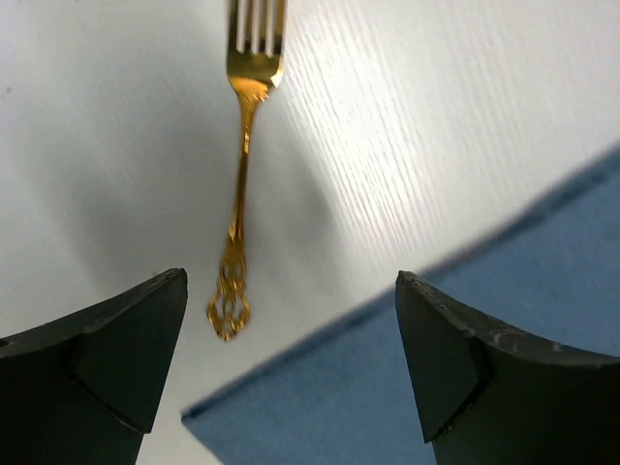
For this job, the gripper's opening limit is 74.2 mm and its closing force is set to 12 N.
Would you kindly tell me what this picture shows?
The picture shows a gold-coloured fork on a pale surface beside a blue cloth or mat, with two dark gripper fingers in the foreground.

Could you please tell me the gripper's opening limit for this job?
74.2 mm

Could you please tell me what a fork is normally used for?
It is normally used for picking up and eating food.

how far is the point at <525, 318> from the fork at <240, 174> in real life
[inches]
roughly 7.9 inches

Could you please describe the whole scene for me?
A gold-coloured fork with an ornate openwork handle end lies on a pale, smooth surface. A blue cloth or mat covers the lower right part of the view. Two dark gripper fingers reach in from the bottom corners.

